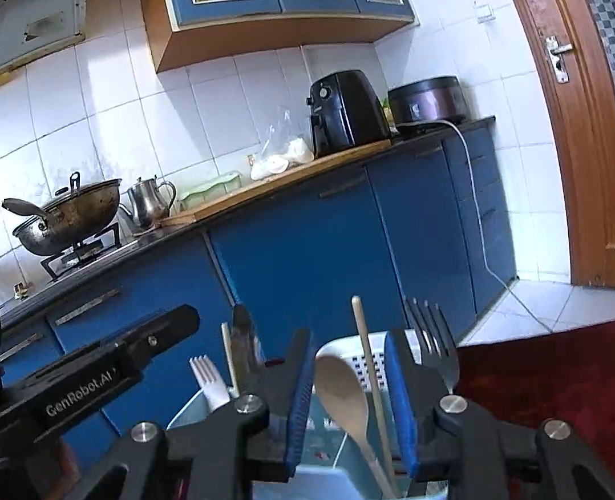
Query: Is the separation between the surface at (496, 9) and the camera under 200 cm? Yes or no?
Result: yes
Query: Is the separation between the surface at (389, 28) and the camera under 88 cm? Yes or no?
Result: no
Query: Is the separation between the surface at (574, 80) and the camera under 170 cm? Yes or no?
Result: yes
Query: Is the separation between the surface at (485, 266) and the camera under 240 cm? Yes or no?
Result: yes
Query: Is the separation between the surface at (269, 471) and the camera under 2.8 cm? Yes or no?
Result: no
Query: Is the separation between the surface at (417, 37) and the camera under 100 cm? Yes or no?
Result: no
